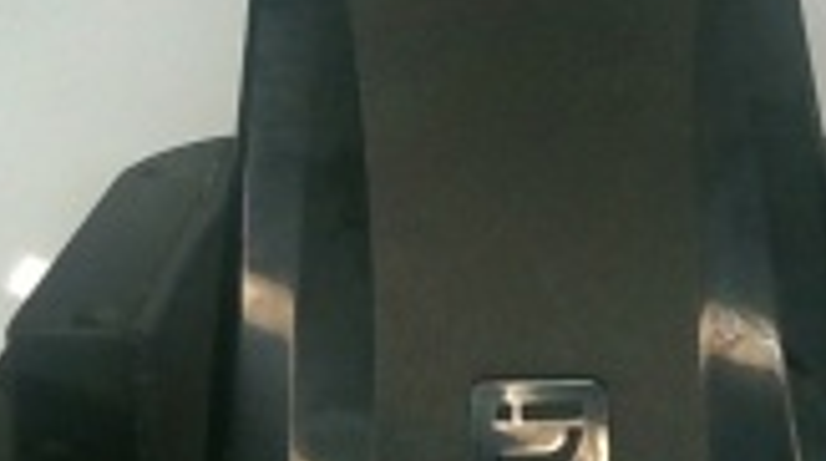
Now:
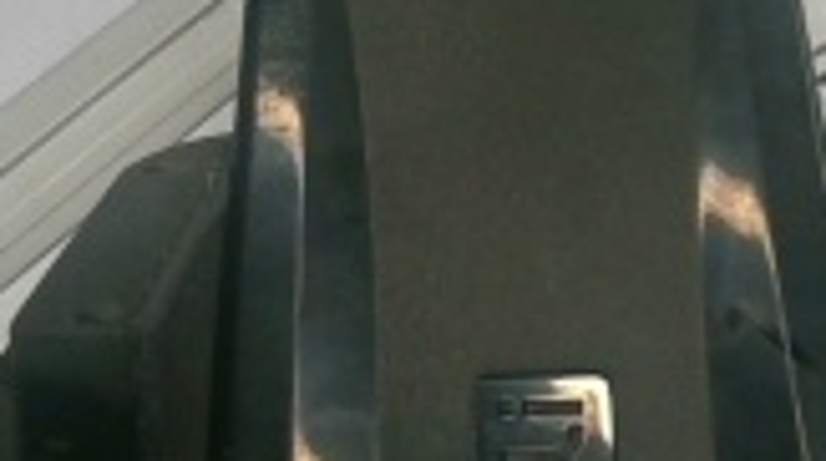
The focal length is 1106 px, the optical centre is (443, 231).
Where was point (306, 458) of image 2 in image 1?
moved
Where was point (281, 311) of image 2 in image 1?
moved
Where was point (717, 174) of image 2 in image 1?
moved
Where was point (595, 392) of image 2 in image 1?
moved
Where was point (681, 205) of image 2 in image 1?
moved
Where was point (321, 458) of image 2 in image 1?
moved
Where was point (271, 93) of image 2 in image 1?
moved
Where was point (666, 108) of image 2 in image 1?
moved
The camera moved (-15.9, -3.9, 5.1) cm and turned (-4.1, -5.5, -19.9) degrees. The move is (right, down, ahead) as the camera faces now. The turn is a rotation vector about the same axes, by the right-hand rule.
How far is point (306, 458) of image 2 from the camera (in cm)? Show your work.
Match in image 1: it moved, so can't triangulate
Estimated depth ≈ 7.4 cm
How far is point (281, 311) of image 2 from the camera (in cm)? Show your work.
Match in image 1: it moved, so can't triangulate
Estimated depth ≈ 7.8 cm
